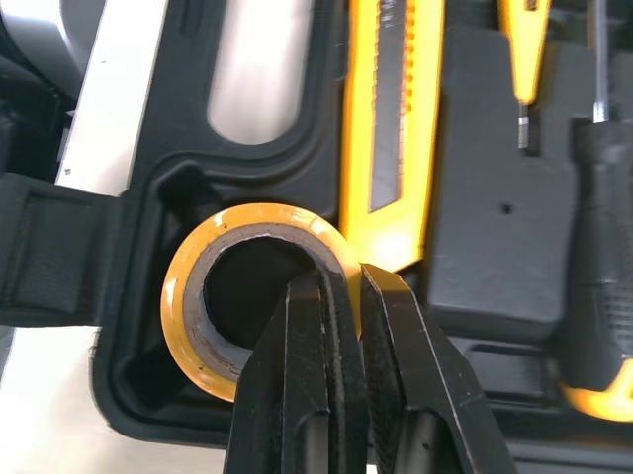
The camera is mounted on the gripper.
Question: depth of the spot at pixel (526, 383)
Give it in inches. Tell me briefly.
Answer: 4.3in or so.

Question: Out of the spot at pixel (349, 336) and the spot at pixel (256, 292), which one is the farther away? Answer in a sentence.
Answer: The more distant is the spot at pixel (256, 292).

Question: the spot at pixel (495, 111) further than 10in from cam
Answer: No.

Question: I need to know which of the spot at pixel (377, 257) and the spot at pixel (438, 369) is farther from the camera. Answer in a sentence.
Answer: The spot at pixel (377, 257) is the more distant one.

Question: Compute the depth of the spot at pixel (28, 290) in camera coordinates. Give it in inches. Answer in a sentence.
Answer: It's 3.3in away.

